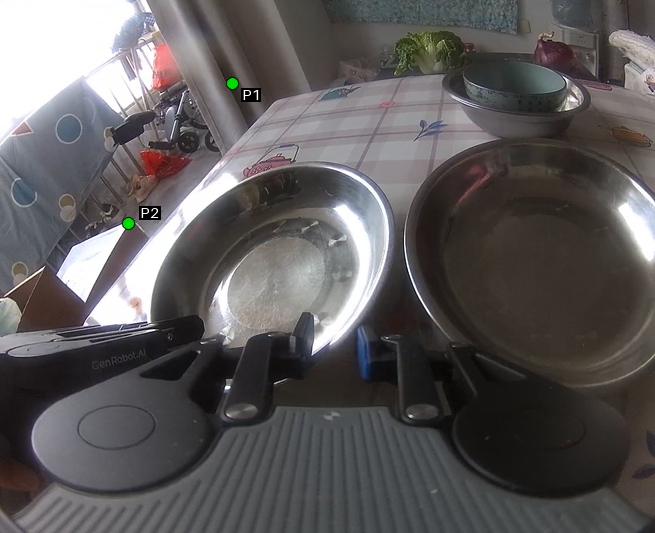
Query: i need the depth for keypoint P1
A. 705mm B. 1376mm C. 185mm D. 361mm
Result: B
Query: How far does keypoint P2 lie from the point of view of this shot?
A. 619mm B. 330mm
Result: A
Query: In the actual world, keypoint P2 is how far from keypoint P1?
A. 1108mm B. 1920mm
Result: A
